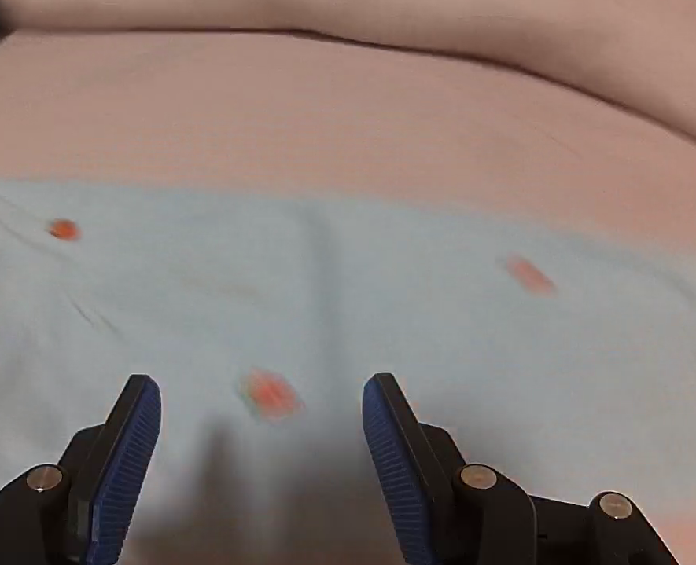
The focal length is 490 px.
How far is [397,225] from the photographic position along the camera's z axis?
26.6cm

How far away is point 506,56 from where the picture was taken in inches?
13.12

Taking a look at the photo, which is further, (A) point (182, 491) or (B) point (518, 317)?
(B) point (518, 317)

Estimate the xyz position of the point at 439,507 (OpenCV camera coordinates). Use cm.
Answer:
(1.7, 3.8, 7.6)

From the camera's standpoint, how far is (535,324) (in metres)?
0.230

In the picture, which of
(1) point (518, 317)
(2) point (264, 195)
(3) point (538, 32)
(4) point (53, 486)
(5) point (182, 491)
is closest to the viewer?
(4) point (53, 486)

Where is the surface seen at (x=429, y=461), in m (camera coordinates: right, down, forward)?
(0.016, 0.034, 0.087)

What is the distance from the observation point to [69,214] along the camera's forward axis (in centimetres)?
26.8

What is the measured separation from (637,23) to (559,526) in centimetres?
41.3

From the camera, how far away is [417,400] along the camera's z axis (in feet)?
0.677

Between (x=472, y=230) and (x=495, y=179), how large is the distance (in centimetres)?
4.8

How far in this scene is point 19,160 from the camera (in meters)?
0.301

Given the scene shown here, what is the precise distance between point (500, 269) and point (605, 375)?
0.079m

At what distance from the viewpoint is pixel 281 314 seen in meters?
0.231

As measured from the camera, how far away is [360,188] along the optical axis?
0.283 m

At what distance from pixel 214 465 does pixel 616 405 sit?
0.186m

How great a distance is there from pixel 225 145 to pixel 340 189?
8.8 cm

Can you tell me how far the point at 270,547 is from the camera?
166 millimetres

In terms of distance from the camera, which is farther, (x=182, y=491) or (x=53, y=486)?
(x=182, y=491)

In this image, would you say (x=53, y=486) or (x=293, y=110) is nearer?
(x=53, y=486)

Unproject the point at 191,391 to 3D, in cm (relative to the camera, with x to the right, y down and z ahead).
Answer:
(-6.9, 5.0, 20.5)

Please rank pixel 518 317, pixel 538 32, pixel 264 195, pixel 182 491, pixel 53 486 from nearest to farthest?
pixel 53 486 < pixel 182 491 < pixel 518 317 < pixel 264 195 < pixel 538 32

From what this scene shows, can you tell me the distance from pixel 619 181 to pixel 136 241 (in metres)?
0.315
